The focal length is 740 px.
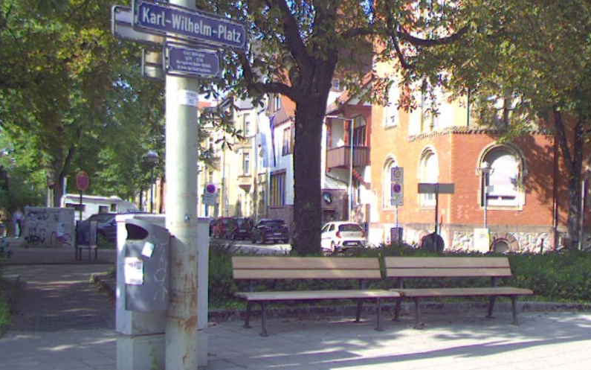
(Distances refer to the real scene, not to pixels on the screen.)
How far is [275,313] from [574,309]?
4681 millimetres

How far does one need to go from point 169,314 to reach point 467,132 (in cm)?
2657

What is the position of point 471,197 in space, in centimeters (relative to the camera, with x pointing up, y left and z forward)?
(-53, -745, 3106)

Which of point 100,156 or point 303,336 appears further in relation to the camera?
point 100,156

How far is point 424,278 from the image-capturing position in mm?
10650

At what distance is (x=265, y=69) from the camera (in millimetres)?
14255

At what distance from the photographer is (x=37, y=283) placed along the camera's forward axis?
1495cm

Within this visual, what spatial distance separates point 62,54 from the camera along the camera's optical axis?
14.7 m

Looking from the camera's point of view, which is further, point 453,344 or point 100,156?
point 100,156

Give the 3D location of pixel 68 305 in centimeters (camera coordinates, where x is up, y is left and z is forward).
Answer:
(-166, 323, 1056)

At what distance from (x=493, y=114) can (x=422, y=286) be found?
699 inches

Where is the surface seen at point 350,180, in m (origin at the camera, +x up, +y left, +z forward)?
(0.28, -4.01, 53.27)

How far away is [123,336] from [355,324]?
3607mm

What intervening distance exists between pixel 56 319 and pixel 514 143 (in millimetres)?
25356

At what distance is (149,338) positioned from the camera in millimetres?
6196

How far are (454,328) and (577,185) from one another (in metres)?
20.8

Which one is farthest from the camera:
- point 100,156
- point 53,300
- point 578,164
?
point 100,156

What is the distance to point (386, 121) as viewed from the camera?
127 feet

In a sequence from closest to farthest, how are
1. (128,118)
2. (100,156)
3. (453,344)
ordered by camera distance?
(453,344) < (128,118) < (100,156)

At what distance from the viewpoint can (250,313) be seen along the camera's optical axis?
30.5ft

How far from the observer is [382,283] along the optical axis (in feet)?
33.8

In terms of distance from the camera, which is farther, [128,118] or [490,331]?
[128,118]

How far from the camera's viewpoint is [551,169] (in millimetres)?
30880
